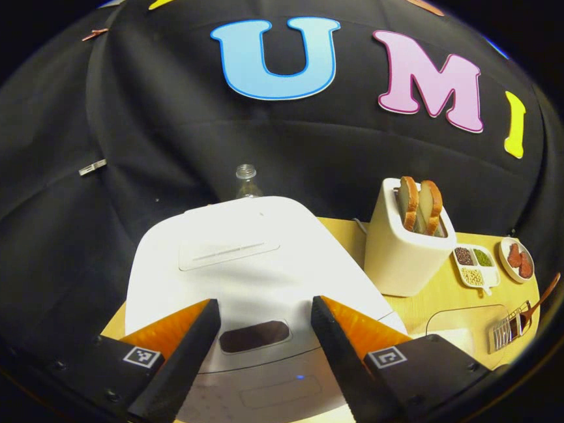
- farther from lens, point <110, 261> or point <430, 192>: point <110, 261>
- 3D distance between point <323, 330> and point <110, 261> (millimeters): 817
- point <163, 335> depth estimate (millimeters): 84
